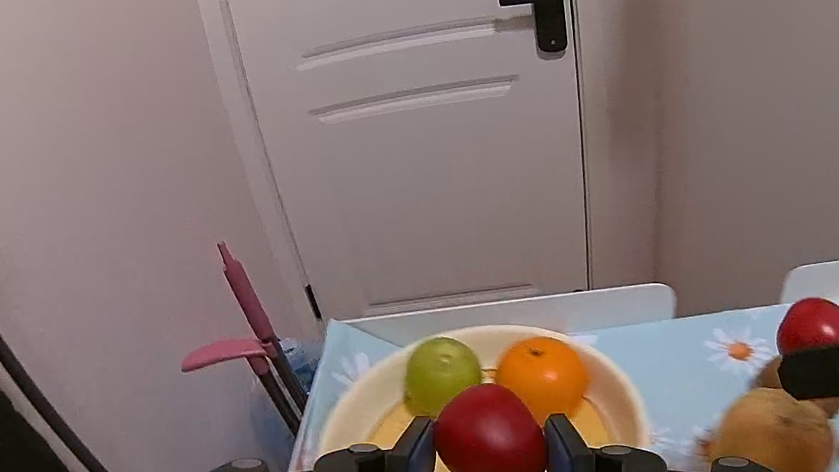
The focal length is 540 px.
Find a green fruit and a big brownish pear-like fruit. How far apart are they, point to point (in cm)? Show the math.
Green fruit: pixel (443, 374), depth ≈ 33.9 cm
Big brownish pear-like fruit: pixel (775, 435), depth ≈ 24.7 cm
Offset across the image ≈ 18.1 cm
Depth offset = 33.9 - 24.7 = 9.2 cm
Straight-line distance = sqrt(offset across the image^2 + depth offset^2) = sqrt(18.1^2 + 9.2^2) = 20.3 cm
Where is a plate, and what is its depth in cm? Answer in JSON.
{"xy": [624, 385], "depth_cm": 33.1}
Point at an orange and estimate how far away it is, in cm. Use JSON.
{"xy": [542, 378], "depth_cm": 32.7}
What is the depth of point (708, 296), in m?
1.087
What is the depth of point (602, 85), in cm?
114.4
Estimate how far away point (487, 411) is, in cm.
14.3
